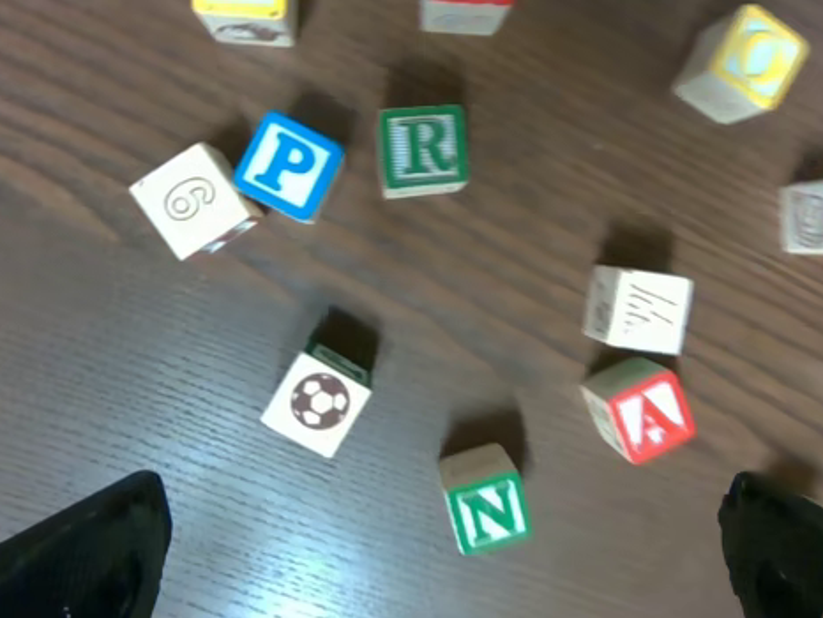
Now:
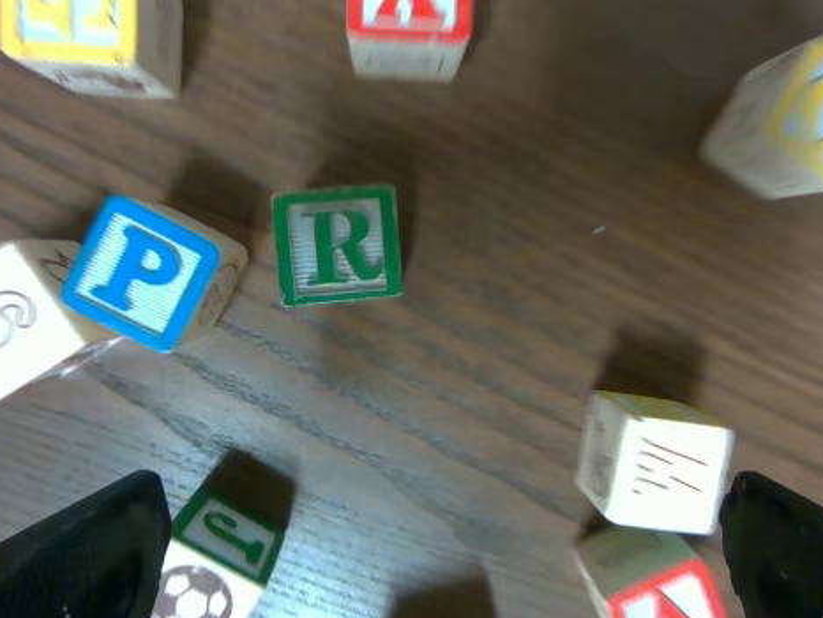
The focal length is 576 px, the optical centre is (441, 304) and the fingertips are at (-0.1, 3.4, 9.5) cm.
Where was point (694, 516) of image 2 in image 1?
[668, 341]
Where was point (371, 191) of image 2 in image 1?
[446, 109]
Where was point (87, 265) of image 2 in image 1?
[251, 160]
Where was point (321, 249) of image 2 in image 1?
[412, 149]
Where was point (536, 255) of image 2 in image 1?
[552, 165]
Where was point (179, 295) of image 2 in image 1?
[314, 181]
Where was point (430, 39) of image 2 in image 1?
[487, 2]
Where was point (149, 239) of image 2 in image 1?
[293, 141]
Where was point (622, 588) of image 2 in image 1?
[617, 392]
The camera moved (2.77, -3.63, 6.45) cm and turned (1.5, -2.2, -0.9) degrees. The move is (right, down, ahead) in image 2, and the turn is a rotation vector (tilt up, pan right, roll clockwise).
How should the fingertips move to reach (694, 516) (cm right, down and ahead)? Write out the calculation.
Match in image 1: (668, 341)
Lens distortion: small
Without the rotation = (668, 341) rotated by (-1.5, 2.2, 0.9) degrees = (694, 361)
Shift in y = 361 - 516 = -155 px
Pixels from centre = 361 - 304 = 57 px
Depth = (focal length * move down - pixels from centre * move ahead) / shift = (576 * (-3.63) - 57 * 6.45) / (-155) = (-2090.88 - 367.65) / (-155) = -2458.53 / (-155) = 15.9 cm
Right of the camera = (x - centre x) * depth / focal length = (694 - 441) * 15.9 / 576 = 7.0 cm
Down from the camera = (y - centre y) * depth / focal length = (516 - 304) * 15.9 / 576 = 5.9 cm
From the fingertips = (right, down, depth) - fingertips = (7.0, 5.9, 15.9) - (-0.1, 3.4, 9.5) = (7.1, 2.5, 6.4) cm
Between the fingers? no
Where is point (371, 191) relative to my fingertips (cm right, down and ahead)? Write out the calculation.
Match in image 1: (446, 109)
Lens distortion: small
Without the rotation = (446, 109) rotated by (-1.5, 2.2, 0.9) degrees = (471, 126)
Shift in x = 471 - 371 = 100 px
Pixels from centre = 471 - 441 = 30 px
Depth = (focal length * move right - pixels from centre * move ahead) / shift = (576 * 2.77 - 30 * 6.45) / 100 = (1595.52 - 193.5) / 100 = 1402.02 / 100 = 14.0 cm
Right of the camera = (x - centre x) * depth / focal length = (371 - 441) * 14.0 / 576 = -1.7 cm
Down from the camera = (y - centre y) * depth / focal length = (191 - 304) * 14.0 / 576 = -2.7 cm
From the fingertips = (right, down, depth) - fingertips = (-1.7, -2.7, 14.0) - (-0.1, 3.4, 9.5) = (-1.6, -6.1, 4.5) cm
Between the fingers? no
